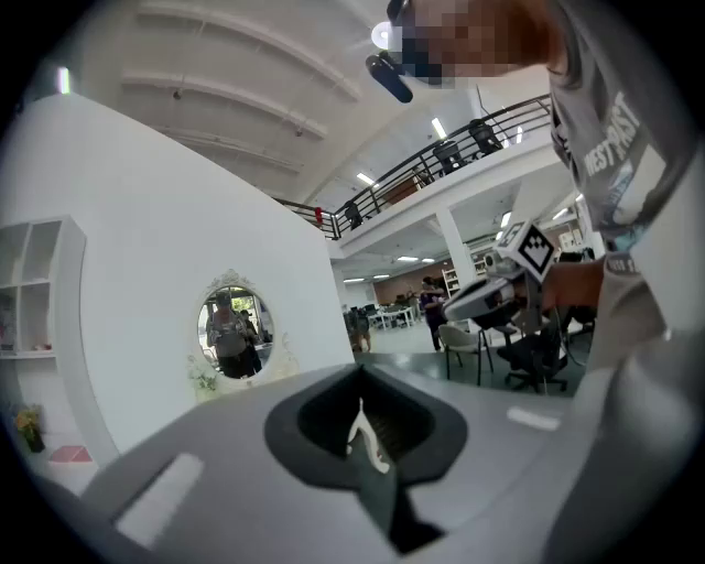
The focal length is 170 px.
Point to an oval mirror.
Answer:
(229, 332)

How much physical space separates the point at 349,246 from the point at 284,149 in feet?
11.60

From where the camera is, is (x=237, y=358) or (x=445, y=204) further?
(x=445, y=204)

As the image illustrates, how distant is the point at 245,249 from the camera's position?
41.92 inches

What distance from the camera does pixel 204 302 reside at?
79.9 centimetres

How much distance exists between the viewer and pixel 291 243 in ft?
4.61

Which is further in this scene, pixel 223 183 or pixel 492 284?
pixel 223 183

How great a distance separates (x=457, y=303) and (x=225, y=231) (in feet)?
4.47

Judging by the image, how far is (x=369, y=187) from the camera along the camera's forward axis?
3.74 metres

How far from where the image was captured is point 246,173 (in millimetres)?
4044

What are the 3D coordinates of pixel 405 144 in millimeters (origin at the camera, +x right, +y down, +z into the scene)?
(1512, -4095, 3880)

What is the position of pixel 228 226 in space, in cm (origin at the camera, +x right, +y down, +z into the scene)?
(-90.6, -42.5, 99.8)

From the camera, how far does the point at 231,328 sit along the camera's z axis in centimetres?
90.0

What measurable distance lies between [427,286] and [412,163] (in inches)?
111.22

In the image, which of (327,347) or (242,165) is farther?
(242,165)

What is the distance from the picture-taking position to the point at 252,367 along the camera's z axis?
3.018 feet

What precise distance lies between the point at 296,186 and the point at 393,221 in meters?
3.79

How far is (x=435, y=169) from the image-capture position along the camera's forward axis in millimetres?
2992
